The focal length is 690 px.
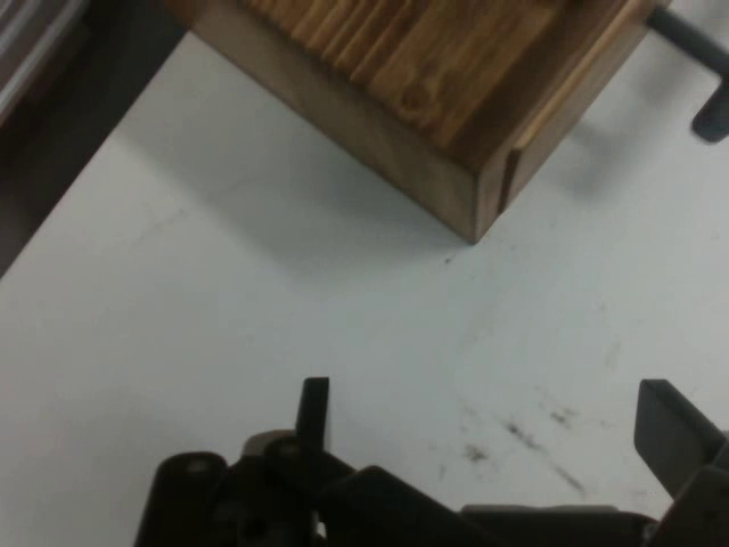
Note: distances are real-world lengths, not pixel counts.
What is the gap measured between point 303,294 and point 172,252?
0.08m

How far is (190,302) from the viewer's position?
374mm

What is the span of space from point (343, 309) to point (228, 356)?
6.7 cm

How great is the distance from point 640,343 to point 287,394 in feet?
0.59

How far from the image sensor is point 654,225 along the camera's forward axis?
0.34 m

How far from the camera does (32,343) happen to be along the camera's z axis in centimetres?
38.4

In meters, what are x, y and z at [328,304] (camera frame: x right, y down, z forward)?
(-0.019, 0.017, 0.364)

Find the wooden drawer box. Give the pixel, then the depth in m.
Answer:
(456,172), 0.236 m

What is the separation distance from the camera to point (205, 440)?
1.197 feet

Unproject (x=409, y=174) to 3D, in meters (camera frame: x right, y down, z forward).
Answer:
(0.019, -0.043, 0.301)

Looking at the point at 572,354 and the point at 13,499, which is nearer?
the point at 572,354

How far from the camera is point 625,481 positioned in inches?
13.16

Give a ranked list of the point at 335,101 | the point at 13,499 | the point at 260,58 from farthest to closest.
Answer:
the point at 13,499 > the point at 260,58 > the point at 335,101

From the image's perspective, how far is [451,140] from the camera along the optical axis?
0.739 feet

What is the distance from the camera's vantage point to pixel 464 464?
34.5 cm

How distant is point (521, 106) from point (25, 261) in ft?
0.97

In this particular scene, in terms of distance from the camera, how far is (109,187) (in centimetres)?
38.8

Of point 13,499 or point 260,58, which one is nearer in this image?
point 260,58
